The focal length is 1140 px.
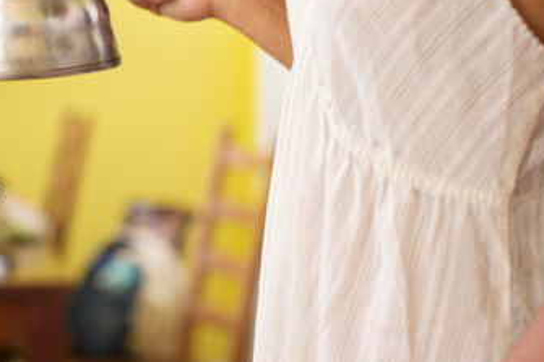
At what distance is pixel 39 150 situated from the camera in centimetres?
448

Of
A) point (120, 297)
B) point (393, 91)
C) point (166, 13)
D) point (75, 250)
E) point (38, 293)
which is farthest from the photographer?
point (75, 250)

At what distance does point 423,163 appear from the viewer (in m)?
0.77

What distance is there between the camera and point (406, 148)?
30.5 inches

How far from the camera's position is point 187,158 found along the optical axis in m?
4.64

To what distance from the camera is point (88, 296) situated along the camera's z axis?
305cm

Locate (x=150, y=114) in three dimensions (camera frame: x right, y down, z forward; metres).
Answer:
(-0.49, -0.27, 4.59)

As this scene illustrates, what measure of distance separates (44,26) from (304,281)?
0.87ft

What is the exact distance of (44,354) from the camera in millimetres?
2355

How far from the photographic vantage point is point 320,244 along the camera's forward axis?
0.82 m

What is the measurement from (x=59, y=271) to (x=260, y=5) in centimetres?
158

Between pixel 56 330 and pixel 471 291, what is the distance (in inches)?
67.3

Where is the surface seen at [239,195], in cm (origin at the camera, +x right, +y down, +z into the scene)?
(-14, 6, 483)

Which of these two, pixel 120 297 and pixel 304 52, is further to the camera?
pixel 120 297

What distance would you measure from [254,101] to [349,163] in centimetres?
385

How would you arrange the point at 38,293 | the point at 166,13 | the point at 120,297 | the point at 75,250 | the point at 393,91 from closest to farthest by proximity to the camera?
1. the point at 393,91
2. the point at 166,13
3. the point at 38,293
4. the point at 120,297
5. the point at 75,250

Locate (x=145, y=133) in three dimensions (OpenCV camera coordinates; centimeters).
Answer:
(-51, -19, 459)

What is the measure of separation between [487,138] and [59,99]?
385 centimetres

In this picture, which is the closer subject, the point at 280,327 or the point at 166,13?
the point at 280,327

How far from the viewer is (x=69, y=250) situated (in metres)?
4.54

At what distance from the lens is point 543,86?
74 cm

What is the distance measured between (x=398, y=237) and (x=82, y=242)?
12.8ft

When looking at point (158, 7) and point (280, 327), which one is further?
point (158, 7)
